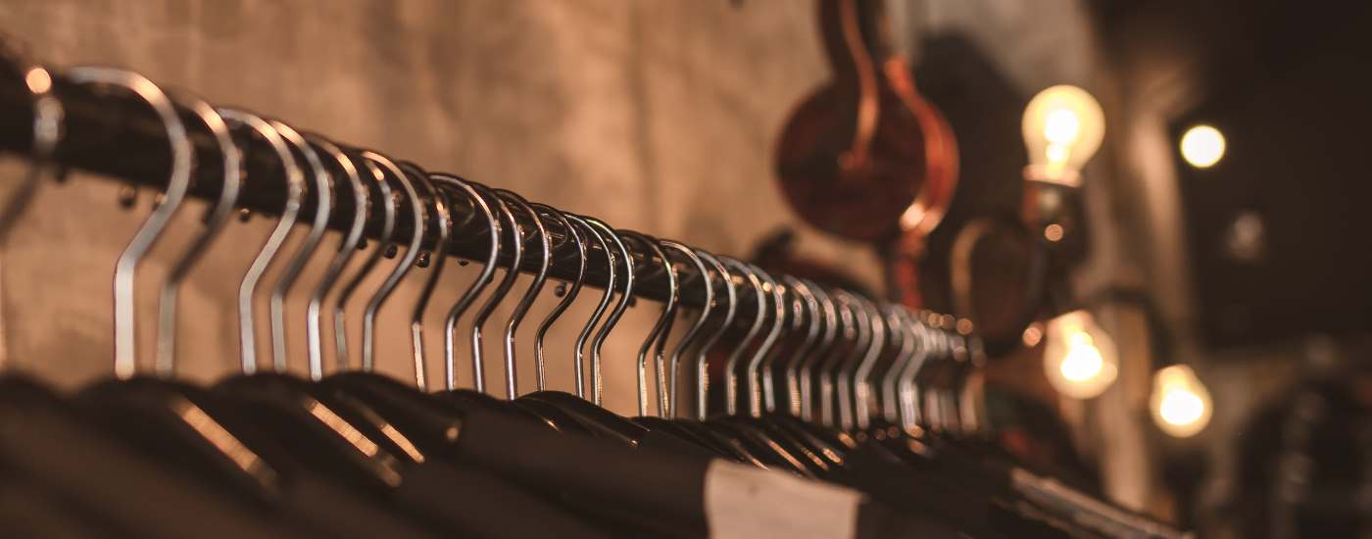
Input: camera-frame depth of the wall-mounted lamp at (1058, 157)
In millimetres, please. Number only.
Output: 1458
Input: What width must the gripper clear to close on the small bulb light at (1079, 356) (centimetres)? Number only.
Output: 8.4
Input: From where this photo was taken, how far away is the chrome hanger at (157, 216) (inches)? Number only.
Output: 23.7
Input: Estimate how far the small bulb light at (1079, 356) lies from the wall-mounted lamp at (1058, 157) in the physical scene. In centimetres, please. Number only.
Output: 39.8
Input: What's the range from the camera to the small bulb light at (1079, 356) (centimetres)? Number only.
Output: 178.8
